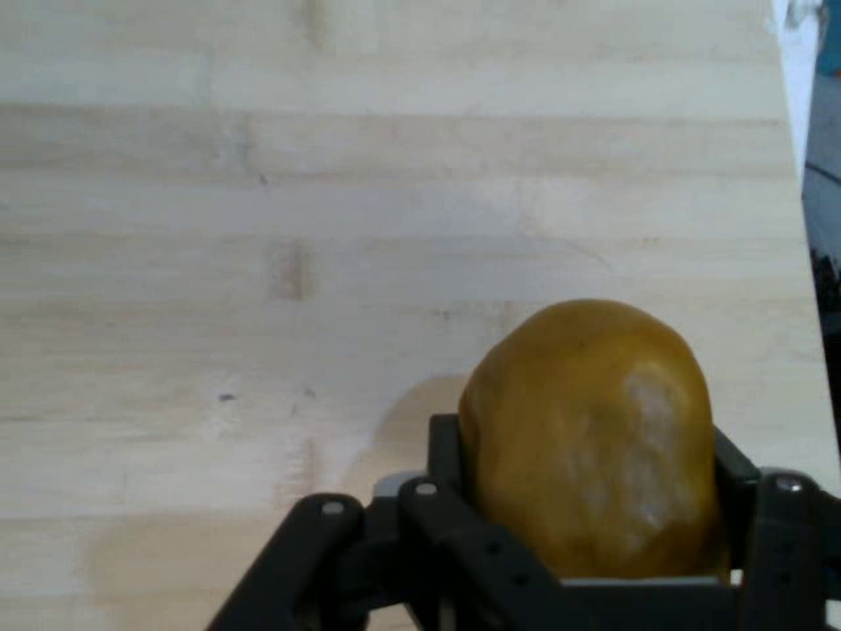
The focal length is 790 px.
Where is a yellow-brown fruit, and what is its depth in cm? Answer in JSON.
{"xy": [585, 413], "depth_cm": 15.0}
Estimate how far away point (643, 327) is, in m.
0.16
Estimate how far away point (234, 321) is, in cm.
27.9
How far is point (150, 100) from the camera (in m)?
0.29
